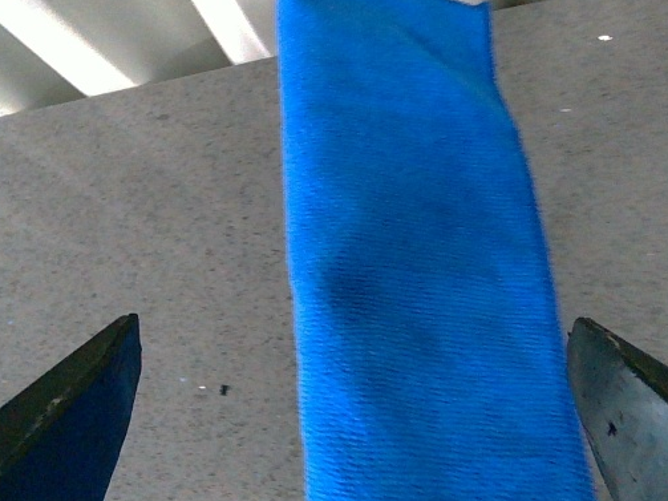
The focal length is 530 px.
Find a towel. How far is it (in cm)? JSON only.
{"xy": [438, 413], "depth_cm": 20.1}
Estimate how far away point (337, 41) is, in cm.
25.8
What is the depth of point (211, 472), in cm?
35.1
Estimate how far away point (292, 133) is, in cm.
24.0
